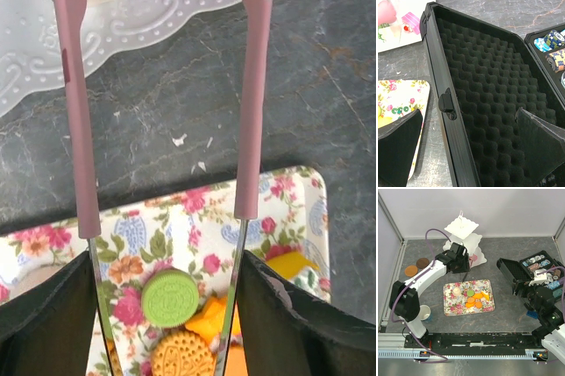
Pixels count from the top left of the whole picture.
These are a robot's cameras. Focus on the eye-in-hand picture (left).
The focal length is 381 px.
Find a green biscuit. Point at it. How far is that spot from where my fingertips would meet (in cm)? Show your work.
Where the fingertips would meet: pixel (165, 259), depth ≈ 14.9 cm
Green biscuit: pixel (170, 297), depth ≈ 28.2 cm
Forward = object depth − fingertip depth = 28.2 − 14.9 = 13.3 cm
Right of the fingertips ≈ 0.2 cm
Down from the fingertips ≈ 4.5 cm
Total distance = √(forward² + right² + down²) = √(13.3² + 0.2² + 4.5²) = 14.0 cm
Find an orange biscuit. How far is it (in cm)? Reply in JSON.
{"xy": [181, 362], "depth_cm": 28.7}
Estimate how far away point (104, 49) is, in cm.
22.0
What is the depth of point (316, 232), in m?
0.302
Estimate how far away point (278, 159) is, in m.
0.288
